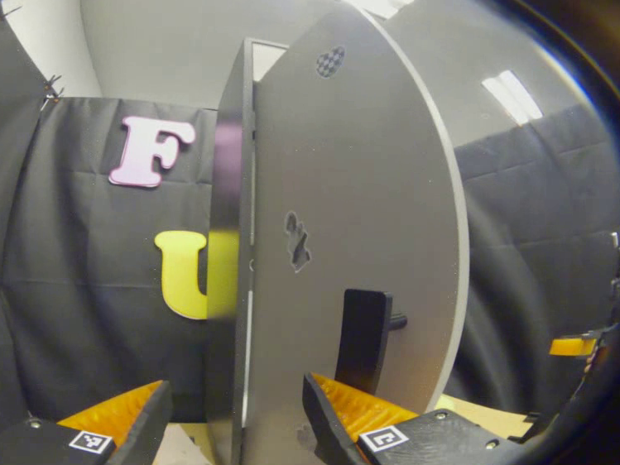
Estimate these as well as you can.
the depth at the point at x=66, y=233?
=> 54.8cm.
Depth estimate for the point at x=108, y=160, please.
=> 69.6cm.
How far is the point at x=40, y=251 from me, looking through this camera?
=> 47.2cm.
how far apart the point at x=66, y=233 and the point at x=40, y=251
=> 11.0cm.
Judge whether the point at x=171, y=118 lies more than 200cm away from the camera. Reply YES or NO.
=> NO.
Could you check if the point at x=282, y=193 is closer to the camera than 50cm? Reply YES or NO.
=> YES.
